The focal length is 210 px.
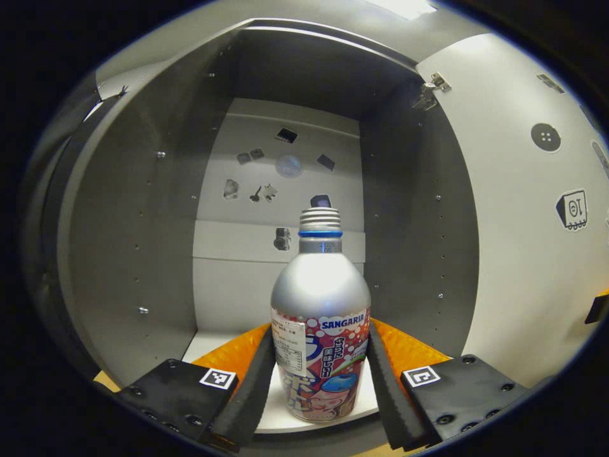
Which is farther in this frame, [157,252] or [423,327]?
[423,327]

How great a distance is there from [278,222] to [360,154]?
0.998 ft

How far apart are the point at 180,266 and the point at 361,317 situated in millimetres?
280

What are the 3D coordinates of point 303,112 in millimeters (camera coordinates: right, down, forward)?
(-8, -356, 468)

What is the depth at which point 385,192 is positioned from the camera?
0.382 metres

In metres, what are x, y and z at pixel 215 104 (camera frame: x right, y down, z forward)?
(-0.178, -0.272, 0.297)

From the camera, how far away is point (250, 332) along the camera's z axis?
118mm

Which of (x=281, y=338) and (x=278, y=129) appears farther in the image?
(x=278, y=129)

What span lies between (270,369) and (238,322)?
11.55 inches

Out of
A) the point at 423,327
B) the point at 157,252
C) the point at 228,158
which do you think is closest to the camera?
the point at 157,252

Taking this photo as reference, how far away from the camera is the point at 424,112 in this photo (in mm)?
261

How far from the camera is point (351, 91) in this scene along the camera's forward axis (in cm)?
37.3

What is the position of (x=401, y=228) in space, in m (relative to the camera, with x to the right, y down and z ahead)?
(0.170, 0.000, 0.327)

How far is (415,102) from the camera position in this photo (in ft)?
0.902

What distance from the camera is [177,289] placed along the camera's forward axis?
24.7cm

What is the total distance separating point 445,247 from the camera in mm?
230

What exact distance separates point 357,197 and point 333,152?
14.6 centimetres

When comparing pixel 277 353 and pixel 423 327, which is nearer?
pixel 277 353

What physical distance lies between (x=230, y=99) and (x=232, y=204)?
0.320m

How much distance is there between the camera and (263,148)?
1.385 feet

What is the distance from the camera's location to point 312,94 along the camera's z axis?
0.408 meters

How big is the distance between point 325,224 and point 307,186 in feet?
1.103

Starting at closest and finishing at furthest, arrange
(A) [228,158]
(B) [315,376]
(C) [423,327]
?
(B) [315,376], (C) [423,327], (A) [228,158]
